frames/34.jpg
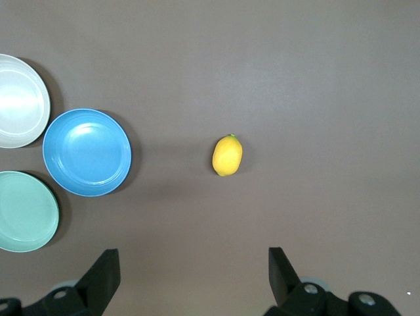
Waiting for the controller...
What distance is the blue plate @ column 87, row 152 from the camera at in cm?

58.2

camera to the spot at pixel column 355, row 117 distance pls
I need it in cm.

56.9

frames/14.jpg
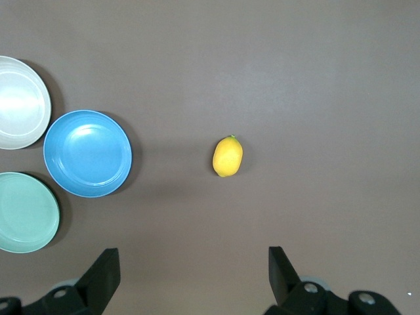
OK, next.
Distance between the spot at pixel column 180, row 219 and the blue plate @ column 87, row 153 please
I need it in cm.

26.5

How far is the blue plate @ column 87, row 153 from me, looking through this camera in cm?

58.3

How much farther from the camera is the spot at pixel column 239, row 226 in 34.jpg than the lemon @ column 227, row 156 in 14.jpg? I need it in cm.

10.7

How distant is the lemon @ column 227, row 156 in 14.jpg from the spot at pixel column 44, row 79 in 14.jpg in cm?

44.8

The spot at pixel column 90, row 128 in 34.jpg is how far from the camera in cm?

57.5

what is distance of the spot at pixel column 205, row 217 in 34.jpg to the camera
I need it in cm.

61.4

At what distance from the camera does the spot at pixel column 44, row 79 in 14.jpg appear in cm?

56.8

